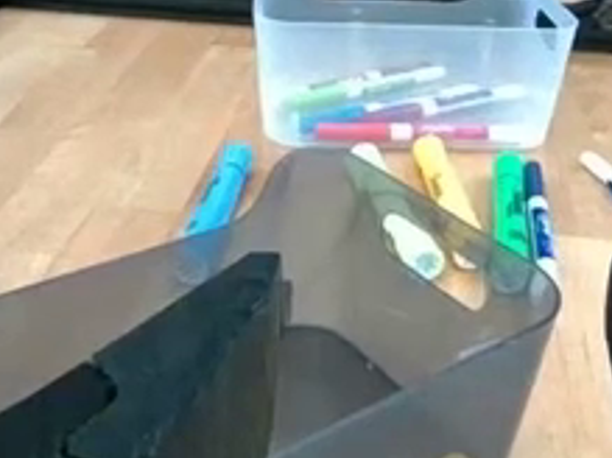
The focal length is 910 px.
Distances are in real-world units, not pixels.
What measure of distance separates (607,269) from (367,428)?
0.24 m

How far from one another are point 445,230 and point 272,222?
7.8 cm

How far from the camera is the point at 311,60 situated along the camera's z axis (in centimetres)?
52.7

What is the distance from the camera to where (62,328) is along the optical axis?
1.096 ft

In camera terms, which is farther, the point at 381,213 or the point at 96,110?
the point at 96,110

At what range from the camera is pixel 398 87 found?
535mm

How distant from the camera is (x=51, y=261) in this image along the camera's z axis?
1.420ft

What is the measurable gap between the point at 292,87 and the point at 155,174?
9.6 cm

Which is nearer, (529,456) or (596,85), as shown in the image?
(529,456)

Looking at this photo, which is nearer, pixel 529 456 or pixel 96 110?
pixel 529 456

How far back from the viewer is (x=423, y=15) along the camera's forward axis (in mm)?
642

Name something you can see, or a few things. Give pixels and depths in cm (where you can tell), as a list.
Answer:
- clear tub [409,82]
- bin [412,423]: 25.5 cm

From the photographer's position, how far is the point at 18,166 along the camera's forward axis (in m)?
0.51

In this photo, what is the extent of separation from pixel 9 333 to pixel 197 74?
0.36 meters

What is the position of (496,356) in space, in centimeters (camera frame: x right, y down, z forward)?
(5.5, 3.6, 26.2)

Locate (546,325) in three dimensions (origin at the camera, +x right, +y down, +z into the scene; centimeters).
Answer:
(7.2, 2.9, 27.3)

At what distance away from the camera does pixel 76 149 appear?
533mm

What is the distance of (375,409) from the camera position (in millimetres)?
239
